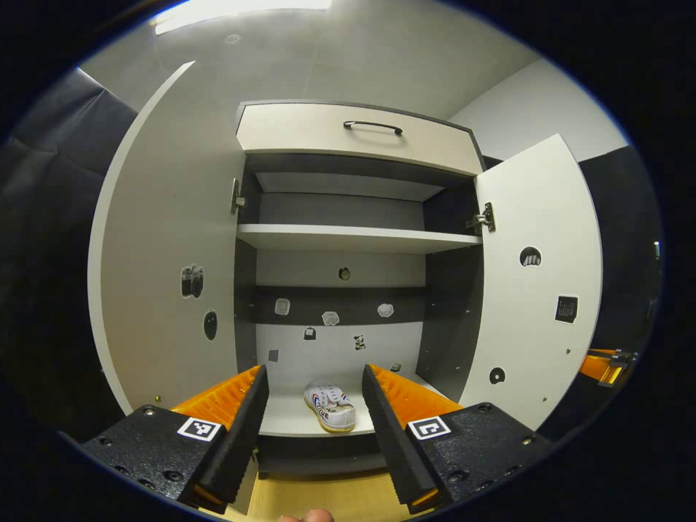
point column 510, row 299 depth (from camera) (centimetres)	35.3
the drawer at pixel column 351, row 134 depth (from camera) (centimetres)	42.9
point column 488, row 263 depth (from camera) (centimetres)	43.0
